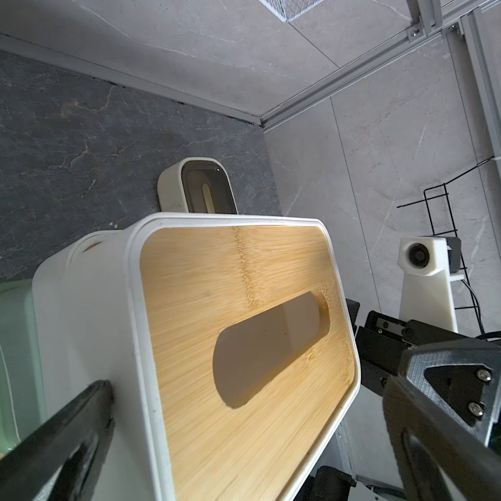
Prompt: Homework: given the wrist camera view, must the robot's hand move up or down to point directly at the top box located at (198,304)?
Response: Up

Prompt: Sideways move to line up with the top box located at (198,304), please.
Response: Left by 2.1 cm

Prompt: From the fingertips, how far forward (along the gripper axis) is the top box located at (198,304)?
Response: 2.7 cm

